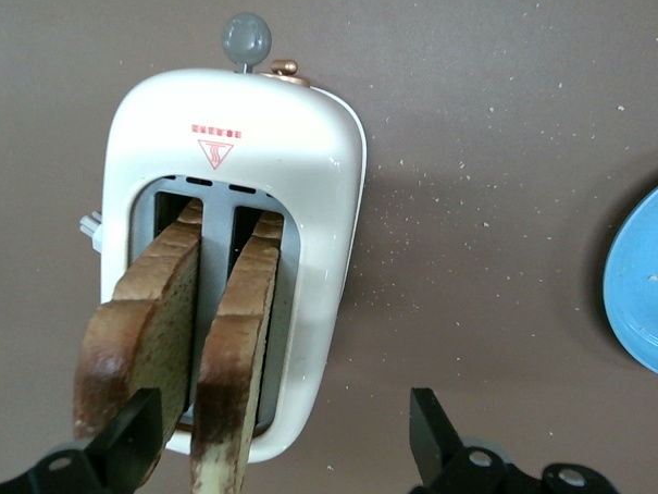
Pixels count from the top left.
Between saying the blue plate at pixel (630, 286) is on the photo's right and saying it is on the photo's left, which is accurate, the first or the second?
the first
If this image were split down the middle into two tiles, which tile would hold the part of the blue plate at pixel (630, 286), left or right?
right
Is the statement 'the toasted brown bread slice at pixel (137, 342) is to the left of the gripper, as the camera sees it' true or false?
true
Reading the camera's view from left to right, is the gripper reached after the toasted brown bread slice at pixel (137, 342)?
yes
